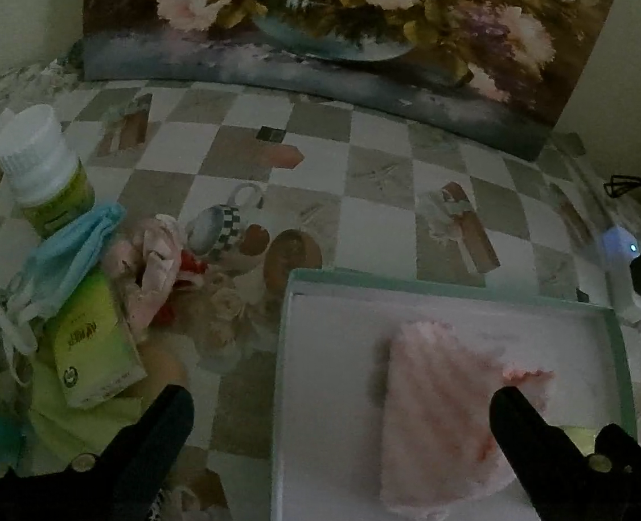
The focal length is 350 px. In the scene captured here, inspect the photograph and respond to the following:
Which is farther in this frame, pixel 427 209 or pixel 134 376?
pixel 427 209

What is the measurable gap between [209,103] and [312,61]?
0.375 feet

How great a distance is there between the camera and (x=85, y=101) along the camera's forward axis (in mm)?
313

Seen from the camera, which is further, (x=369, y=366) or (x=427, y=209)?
(x=427, y=209)

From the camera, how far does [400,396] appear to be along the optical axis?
0.612 feet

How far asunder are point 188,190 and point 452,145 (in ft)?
0.882

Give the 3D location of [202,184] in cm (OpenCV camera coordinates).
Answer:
(-9.5, -6.2, 26.6)

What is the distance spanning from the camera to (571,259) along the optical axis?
29.1cm

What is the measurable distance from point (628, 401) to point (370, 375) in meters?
0.238

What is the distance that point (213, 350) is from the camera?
0.201m

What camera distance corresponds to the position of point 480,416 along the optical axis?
0.169 m

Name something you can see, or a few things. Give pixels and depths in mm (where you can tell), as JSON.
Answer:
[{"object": "yellow-green cloth", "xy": [74, 422], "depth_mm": 131}, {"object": "white-capped bottle", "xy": [42, 165]}, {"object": "fluffy pink cloth", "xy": [432, 427], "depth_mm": 171}, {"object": "blue face mask", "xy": [68, 262], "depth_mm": 154}]

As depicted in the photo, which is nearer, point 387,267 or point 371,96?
point 387,267

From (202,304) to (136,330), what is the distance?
0.168 ft

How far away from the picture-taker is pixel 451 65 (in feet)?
1.014

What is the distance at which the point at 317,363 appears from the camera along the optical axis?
0.662ft

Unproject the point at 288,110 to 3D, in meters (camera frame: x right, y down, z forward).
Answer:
(-0.033, -0.152, 0.330)

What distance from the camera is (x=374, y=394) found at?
0.197 metres
